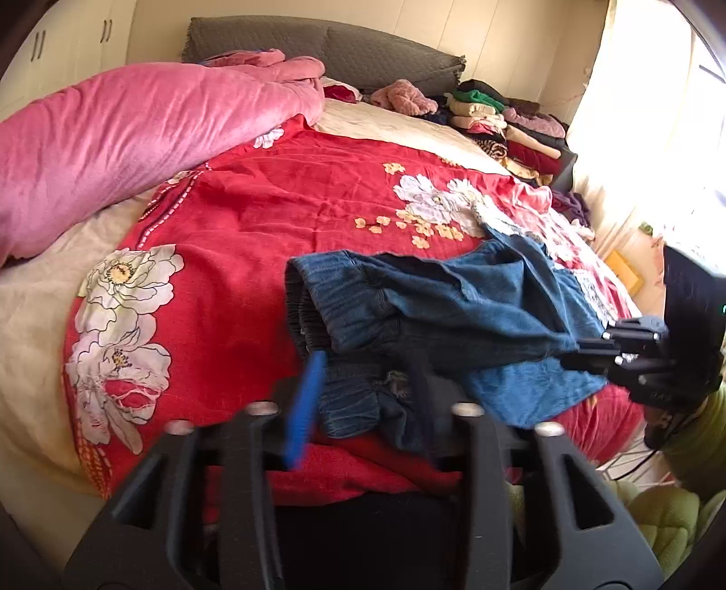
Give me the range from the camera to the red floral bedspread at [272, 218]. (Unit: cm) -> Roughly 31.0cm
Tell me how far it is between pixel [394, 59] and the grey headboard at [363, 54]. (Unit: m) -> Roughly 0.238m
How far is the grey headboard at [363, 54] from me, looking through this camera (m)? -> Roughly 1.500m
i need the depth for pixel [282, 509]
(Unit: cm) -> Roughly 11.2cm
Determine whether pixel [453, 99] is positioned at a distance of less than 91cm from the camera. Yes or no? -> No
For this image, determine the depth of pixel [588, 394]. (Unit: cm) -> Roughly 22.5cm
